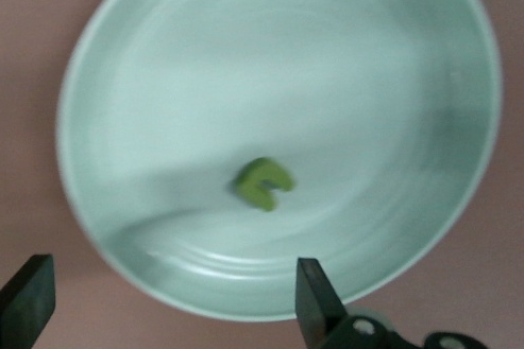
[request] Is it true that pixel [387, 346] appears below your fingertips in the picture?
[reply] yes
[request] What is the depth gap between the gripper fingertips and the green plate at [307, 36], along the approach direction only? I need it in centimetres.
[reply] 3.7
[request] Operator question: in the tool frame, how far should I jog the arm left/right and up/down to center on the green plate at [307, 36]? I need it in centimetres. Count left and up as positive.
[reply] -5.8, 9.4
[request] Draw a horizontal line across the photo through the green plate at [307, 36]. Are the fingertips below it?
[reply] yes
